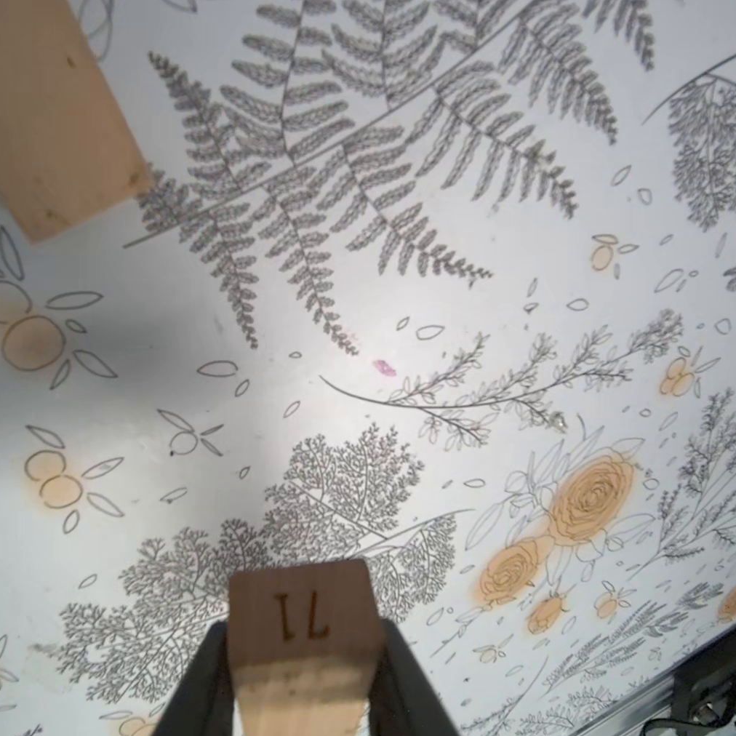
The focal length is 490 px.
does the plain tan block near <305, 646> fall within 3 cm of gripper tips yep
